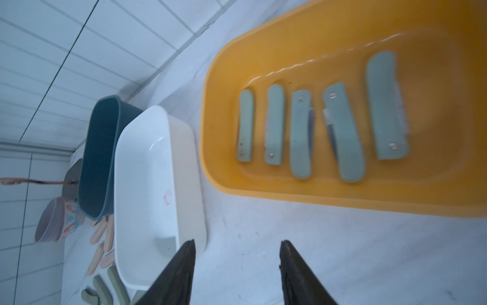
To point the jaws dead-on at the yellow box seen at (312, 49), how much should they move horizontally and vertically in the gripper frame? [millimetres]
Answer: Go 81 millimetres right and 99 millimetres up.
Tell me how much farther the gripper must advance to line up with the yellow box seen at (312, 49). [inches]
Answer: Estimated 6.1 inches.
